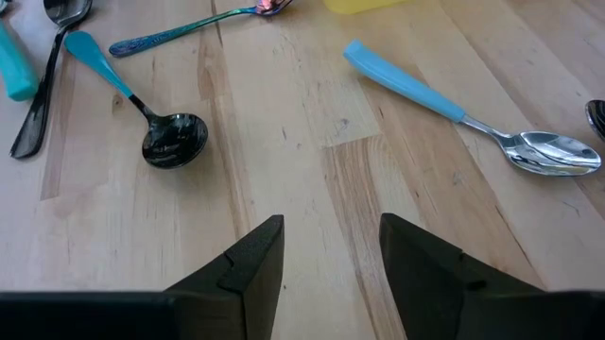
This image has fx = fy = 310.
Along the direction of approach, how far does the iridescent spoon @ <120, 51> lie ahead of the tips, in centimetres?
Looks like 16.6 cm.
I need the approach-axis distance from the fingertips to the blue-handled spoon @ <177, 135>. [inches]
Something like 3.3 in.
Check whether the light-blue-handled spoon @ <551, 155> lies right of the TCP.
yes
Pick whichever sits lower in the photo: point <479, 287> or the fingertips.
In the photo, point <479, 287> appears lower than the fingertips.
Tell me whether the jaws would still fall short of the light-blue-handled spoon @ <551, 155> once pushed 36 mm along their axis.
yes
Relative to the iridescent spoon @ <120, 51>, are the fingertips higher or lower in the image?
In the image, the fingertips appear lower than the iridescent spoon @ <120, 51>.
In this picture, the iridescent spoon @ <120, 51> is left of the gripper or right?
Left, no doubt.
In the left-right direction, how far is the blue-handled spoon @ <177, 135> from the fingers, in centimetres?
Around 8.8 cm to the left.
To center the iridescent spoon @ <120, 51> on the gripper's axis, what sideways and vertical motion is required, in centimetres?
It's 16.0 cm to the left and 6.4 cm up.
